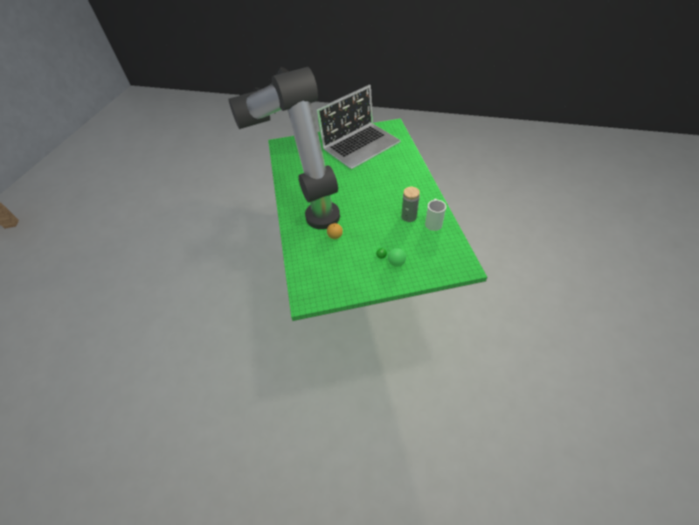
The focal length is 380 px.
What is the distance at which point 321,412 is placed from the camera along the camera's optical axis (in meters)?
1.884

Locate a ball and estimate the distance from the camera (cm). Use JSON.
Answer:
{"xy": [397, 257], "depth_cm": 134.5}

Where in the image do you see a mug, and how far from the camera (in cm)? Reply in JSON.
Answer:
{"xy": [435, 218], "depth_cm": 144.4}

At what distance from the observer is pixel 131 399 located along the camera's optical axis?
1.971 metres

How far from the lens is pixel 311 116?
50.26 inches

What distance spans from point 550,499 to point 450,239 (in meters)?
1.194

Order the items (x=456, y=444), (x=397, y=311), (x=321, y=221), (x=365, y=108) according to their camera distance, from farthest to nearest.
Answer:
(x=397, y=311) > (x=365, y=108) > (x=456, y=444) > (x=321, y=221)

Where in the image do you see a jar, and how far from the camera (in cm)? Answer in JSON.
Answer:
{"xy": [410, 204], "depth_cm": 145.0}

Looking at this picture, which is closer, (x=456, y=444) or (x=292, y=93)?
(x=292, y=93)

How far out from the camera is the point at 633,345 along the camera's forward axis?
202.6 cm

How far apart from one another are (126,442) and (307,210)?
1437mm

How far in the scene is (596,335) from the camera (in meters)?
2.071

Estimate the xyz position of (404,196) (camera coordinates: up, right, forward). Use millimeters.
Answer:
(250, 210, 1442)

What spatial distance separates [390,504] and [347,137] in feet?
5.530

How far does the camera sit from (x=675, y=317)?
211.7cm

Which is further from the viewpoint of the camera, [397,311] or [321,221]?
[397,311]

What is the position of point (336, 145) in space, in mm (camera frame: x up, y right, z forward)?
(569, -62, 1859)

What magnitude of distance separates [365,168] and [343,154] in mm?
140

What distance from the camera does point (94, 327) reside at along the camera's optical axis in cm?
225.1

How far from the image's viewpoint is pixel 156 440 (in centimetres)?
183.9

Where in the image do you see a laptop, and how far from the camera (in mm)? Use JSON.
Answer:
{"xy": [352, 129], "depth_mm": 1905}
